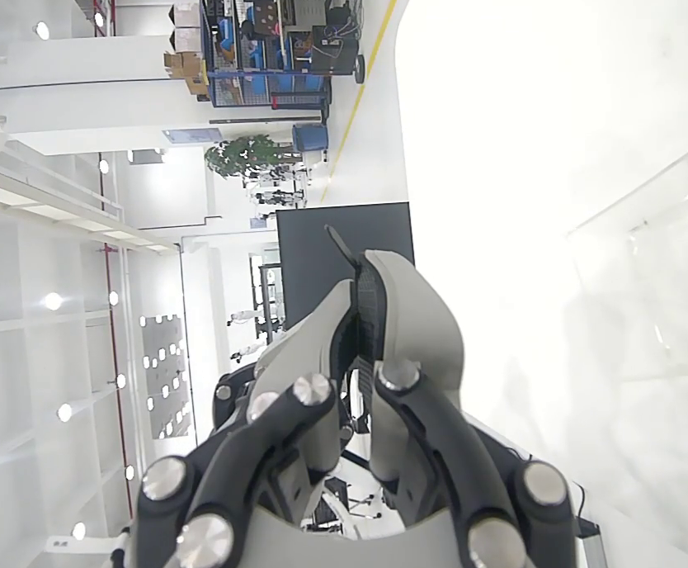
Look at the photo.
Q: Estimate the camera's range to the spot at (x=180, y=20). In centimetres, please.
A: 392.6 centimetres
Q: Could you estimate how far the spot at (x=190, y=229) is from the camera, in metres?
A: 6.500 metres
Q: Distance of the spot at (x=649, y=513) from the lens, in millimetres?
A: 243 millimetres
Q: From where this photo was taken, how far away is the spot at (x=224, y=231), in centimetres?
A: 654.8 centimetres
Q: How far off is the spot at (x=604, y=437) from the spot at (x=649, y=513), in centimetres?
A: 5.3 centimetres
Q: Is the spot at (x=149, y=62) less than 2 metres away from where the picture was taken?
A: no
